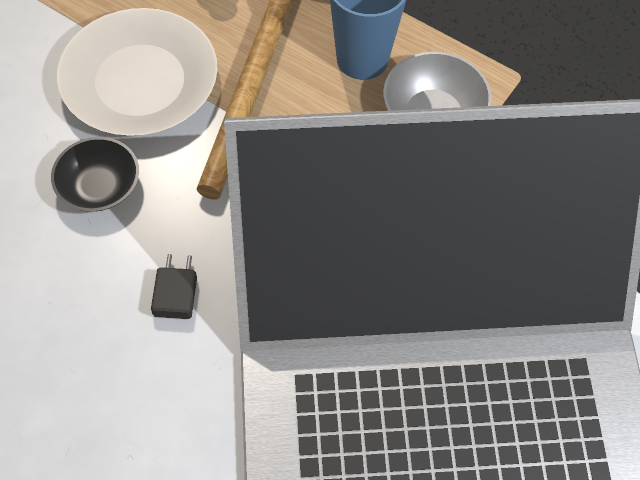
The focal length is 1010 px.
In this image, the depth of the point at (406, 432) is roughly 87.3 centimetres.
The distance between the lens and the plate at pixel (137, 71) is 106.3 centimetres.
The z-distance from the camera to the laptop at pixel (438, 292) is 89.1 centimetres.
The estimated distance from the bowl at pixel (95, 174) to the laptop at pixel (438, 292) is 36.4 centimetres.
